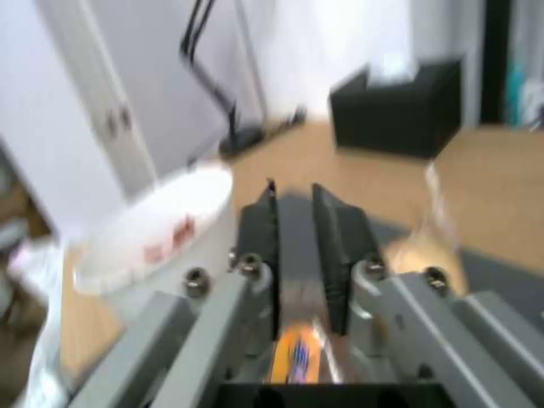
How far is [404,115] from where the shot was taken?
1.582ft

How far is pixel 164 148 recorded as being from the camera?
97.6 cm

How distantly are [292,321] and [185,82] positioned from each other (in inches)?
34.01

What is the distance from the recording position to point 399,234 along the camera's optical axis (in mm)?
377

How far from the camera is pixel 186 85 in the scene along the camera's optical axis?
992 mm

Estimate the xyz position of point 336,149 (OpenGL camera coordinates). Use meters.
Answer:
(0.151, 0.098, -0.658)

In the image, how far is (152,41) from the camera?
0.912 m

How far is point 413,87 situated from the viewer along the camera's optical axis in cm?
48.4

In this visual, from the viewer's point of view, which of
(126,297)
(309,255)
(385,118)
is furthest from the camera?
(385,118)

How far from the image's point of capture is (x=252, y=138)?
0.885 meters

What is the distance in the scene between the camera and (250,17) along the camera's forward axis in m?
0.920

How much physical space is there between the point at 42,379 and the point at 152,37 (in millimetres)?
800

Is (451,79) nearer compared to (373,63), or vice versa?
(451,79)

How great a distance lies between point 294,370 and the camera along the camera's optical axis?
27.3cm

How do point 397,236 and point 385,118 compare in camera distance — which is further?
point 385,118

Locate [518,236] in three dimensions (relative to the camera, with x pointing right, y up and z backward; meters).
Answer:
(0.279, -0.027, -0.311)

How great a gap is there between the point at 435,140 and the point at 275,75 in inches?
23.54

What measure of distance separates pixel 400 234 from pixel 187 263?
0.284 metres

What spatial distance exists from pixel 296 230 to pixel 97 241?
32.0cm

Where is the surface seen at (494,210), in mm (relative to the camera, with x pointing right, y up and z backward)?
(284, -6, -351)

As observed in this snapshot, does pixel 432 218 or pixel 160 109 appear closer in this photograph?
pixel 432 218

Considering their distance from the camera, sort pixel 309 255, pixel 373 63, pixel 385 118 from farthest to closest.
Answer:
pixel 373 63, pixel 385 118, pixel 309 255

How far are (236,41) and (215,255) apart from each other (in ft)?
2.609
